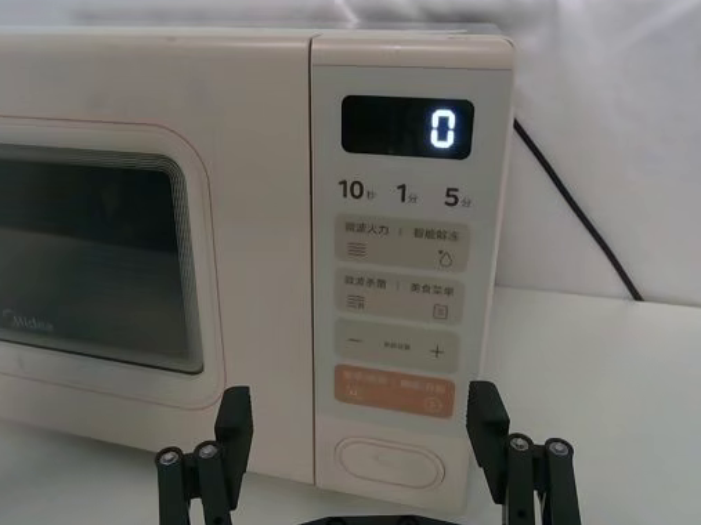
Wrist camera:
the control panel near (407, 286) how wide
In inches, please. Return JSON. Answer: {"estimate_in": 3.1}
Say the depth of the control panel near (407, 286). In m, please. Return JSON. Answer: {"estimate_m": 0.244}
